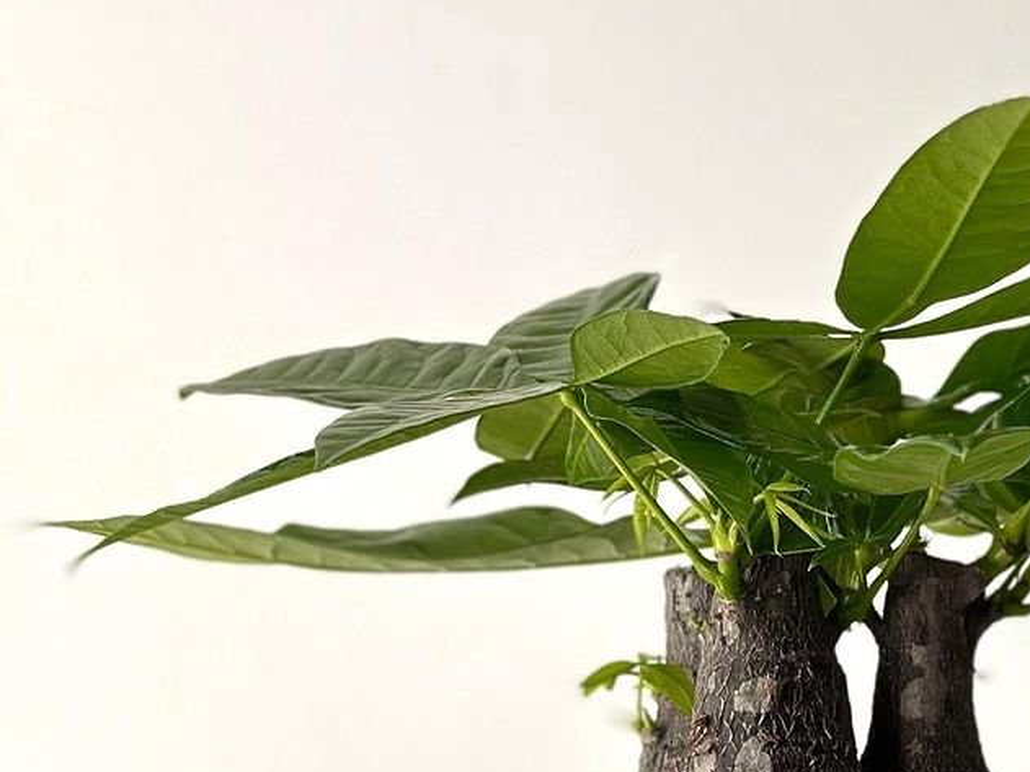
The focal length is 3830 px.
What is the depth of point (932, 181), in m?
0.89
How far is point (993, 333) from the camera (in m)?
0.97
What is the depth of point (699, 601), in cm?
97.9
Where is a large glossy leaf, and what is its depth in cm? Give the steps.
Pixel: (410, 545)
Opposite edges: (62, 523), (671, 545)
Apparent size = sqrt((671 - 62)^2 + (545 - 523)^2) = 609 px
Real size: about 16.5 cm
Depth = focal length * real size / apparent size = 3830 * 16.5 / 609 = 103.8 cm
